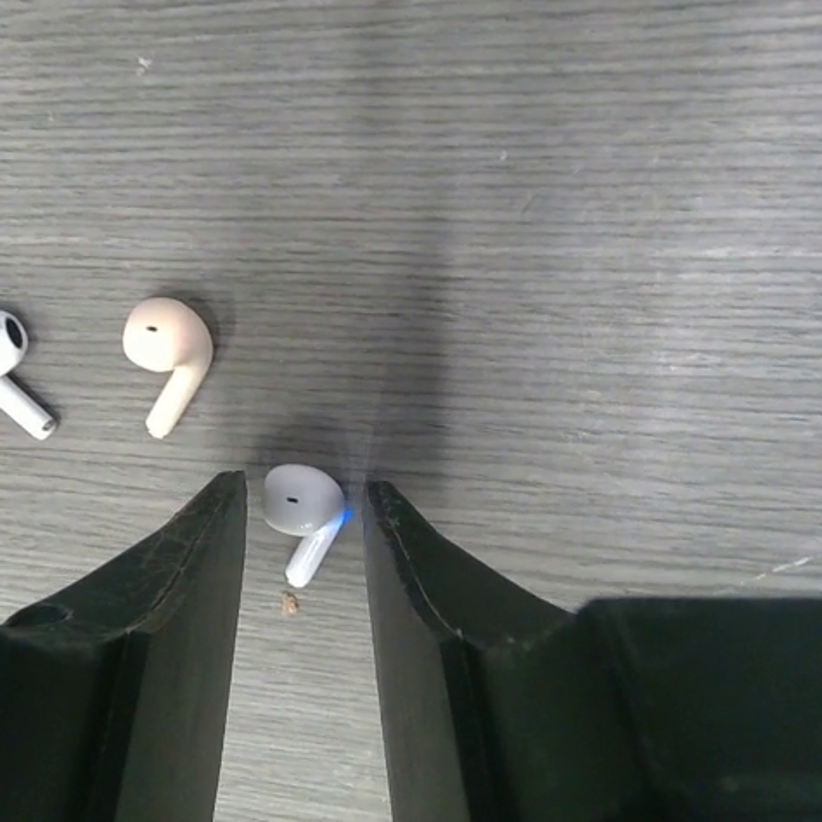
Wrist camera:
What is the distance between the camera and the tiny white earbud at [296, 502] (cm)? Return JSON. Answer: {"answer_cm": 14.6}
what's the side-to-side gap from the fingers to the tiny white earbud at [296, 502]
Give it in cm. Return JSON. Use signs: + is right. Answer: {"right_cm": -0.1}
